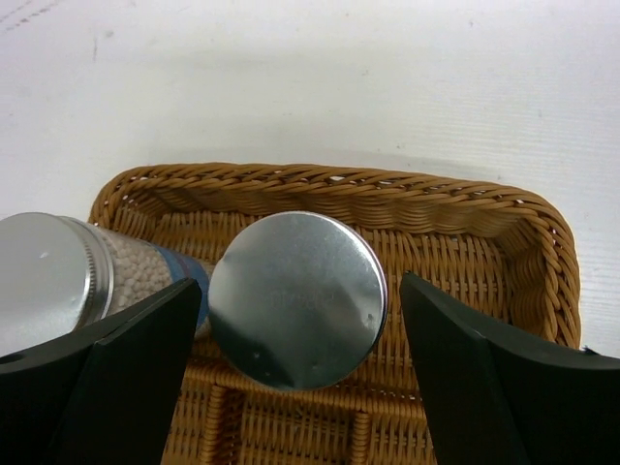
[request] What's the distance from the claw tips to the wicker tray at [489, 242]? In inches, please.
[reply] Approximately 6.3 in
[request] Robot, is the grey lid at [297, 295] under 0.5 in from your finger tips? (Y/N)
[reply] N
